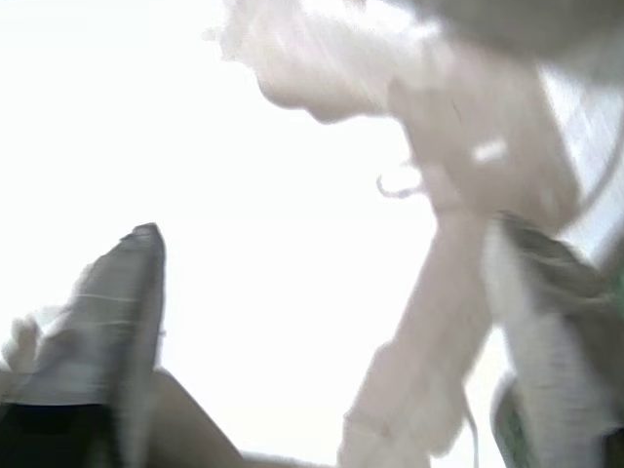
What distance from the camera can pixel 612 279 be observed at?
61.3 centimetres

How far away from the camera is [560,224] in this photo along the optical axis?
24.61 inches

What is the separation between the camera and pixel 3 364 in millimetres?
604

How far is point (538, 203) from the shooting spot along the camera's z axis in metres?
0.620
